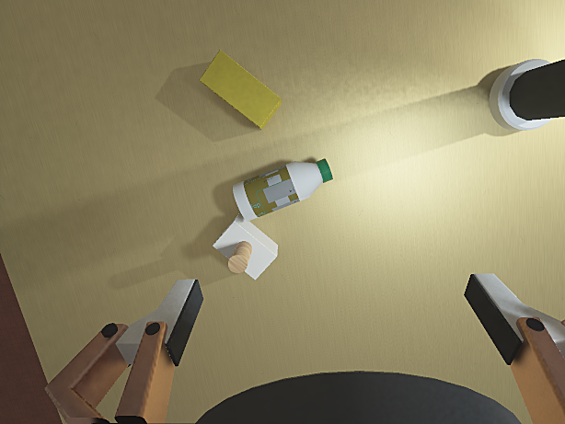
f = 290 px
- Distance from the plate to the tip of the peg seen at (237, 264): 0.05 meters
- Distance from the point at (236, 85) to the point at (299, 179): 0.14 meters
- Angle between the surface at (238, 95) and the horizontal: 0 deg
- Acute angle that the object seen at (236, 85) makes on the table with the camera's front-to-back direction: 55 deg
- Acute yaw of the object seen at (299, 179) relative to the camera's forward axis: 66 deg
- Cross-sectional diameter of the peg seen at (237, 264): 0.02 meters
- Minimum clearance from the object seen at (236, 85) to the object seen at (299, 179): 0.05 meters
